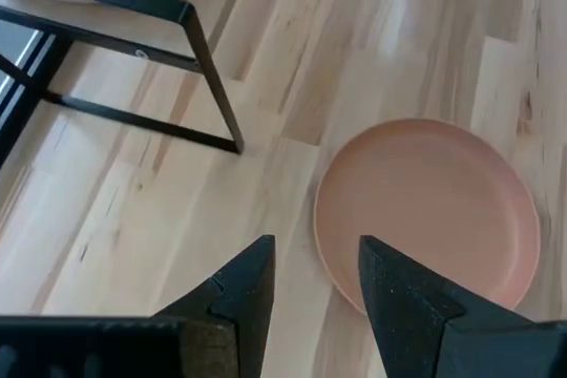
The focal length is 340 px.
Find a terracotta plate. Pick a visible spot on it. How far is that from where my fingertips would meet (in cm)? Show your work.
Where the fingertips would meet: pixel (321, 251), depth ≈ 11.0 cm
Terracotta plate: pixel (421, 189), depth ≈ 30.9 cm
Ahead = object depth - fingertip depth = 30.9 - 11.0 = 19.9 cm
Right of the fingertips ≈ 11.0 cm
Down from the fingertips ≈ -2.1 cm
Straight-line distance = √(ahead² + right² + down²) = √(19.9² + 11.0² + (-2.1)²) = 22.8 cm
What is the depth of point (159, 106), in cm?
32.9
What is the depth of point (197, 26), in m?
0.154
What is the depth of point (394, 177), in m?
0.312
